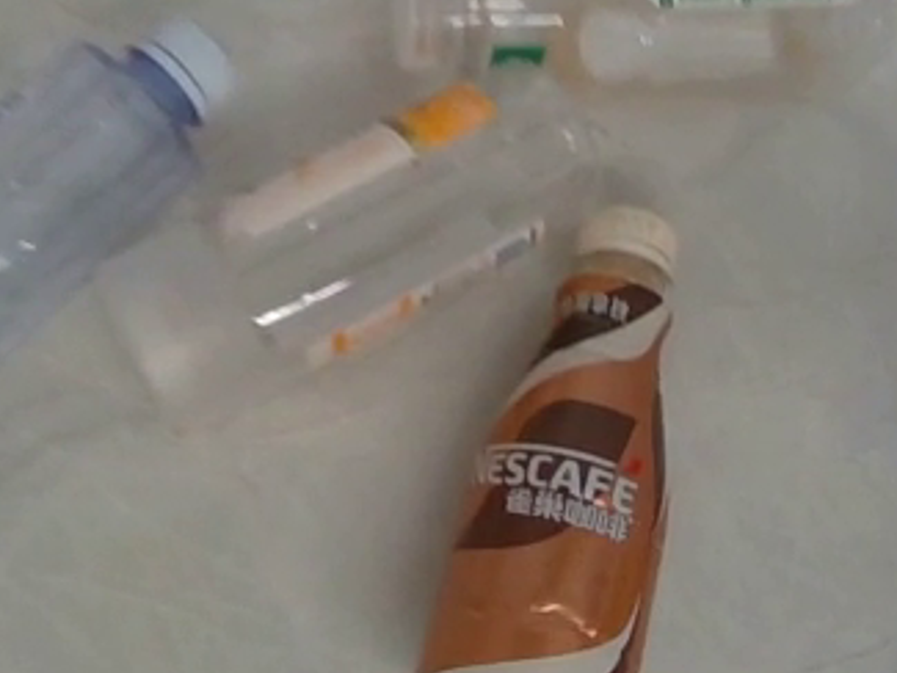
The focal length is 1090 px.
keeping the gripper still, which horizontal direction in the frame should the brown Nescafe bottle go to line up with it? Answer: left
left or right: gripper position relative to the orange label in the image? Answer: left
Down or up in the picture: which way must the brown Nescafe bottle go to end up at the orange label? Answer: up
